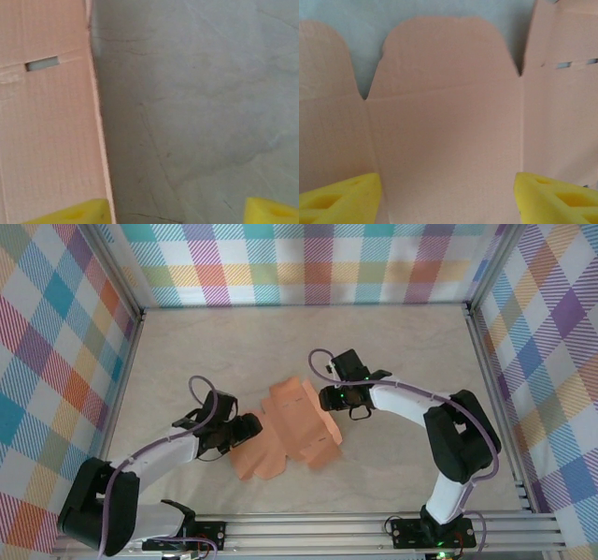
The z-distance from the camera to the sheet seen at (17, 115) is 164mm.
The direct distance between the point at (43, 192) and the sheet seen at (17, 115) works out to 43mm.
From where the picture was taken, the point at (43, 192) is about 160mm away.
